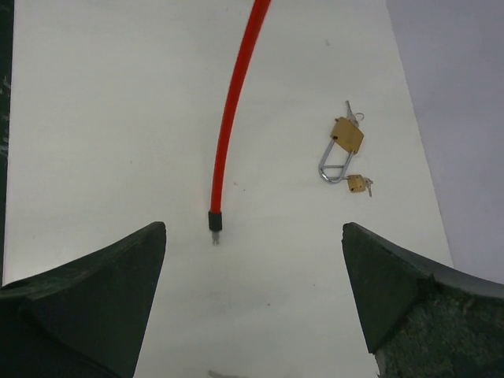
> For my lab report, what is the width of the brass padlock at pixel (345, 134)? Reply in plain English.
About 2.4 inches.
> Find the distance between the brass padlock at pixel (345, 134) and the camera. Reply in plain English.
It's about 21.2 inches away.
